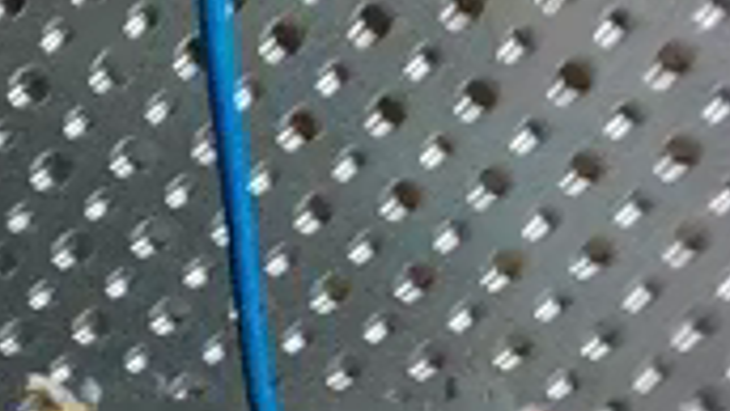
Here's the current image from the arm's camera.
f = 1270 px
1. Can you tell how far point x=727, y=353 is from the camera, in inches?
11.6 inches
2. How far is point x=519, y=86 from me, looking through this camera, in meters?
0.280 meters
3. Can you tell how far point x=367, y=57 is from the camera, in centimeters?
28.1 centimeters
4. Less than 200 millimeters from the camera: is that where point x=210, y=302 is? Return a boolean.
false
